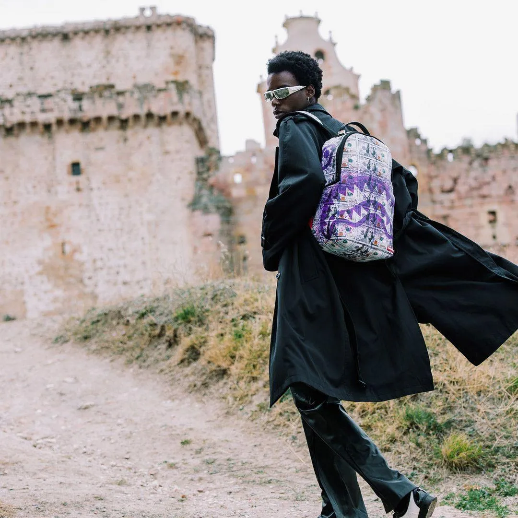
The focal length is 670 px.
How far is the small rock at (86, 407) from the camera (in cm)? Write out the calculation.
Edge pixels: (77, 409), (94, 404)
Physical size ~ 18.2 cm
Apparent size = sqrt((94 - 77)**2 + (409 - 404)**2) = 18 px
Depth = focal length * physical size / apparent size = 670 * 18.2 / 18 = 677.4 cm
